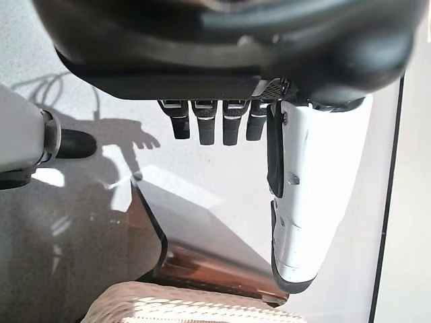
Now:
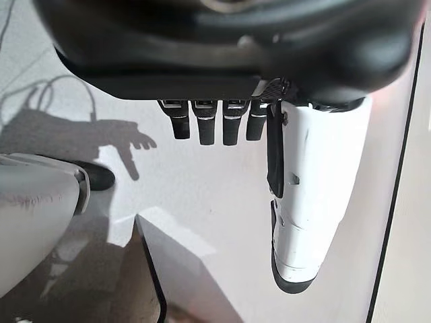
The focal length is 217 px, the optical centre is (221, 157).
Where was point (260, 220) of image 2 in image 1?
[264, 164]
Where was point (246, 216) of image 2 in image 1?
[248, 162]
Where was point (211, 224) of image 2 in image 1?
[213, 175]
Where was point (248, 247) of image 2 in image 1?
[255, 193]
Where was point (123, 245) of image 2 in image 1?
[126, 208]
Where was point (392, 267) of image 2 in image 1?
[402, 189]
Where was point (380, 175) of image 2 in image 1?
[382, 101]
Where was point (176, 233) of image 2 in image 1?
[179, 188]
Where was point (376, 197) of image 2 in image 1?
[379, 124]
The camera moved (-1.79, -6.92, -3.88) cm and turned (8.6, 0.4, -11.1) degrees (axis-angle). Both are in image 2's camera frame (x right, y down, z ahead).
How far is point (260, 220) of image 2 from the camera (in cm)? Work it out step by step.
In image 1: (264, 164)
Lens distortion: small
With the camera's turn undone = (264, 164) rotated by (-8.6, -0.4, 11.1) degrees = (258, 205)
Shift in y = 205 - 220 = -15 px
Pixels from centre = 205 - 157 = 48 px
Depth = (focal length × move down - pixels from centre × move ahead) / shift = (217 × (-6.92) - 48 × (-3.88)) / (-15) = (-1501.64 - (-186.24)) / (-15) = -1315.4 / (-15) = 87.7 cm
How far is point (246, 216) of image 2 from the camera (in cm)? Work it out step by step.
In image 1: (248, 162)
Lens distortion: small
With the camera's turn undone = (248, 162) rotated by (-8.6, -0.4, 11.1) degrees = (242, 200)
Shift in y = 200 - 216 = -16 px
Pixels from centre = 200 - 157 = 43 px
Depth = (focal length × move down - pixels from centre × move ahead) / shift = (217 × (-6.92) - 43 × (-3.88)) / (-16) = (-1501.64 - (-166.84)) / (-16) = -1334.8 / (-16) = 83.4 cm
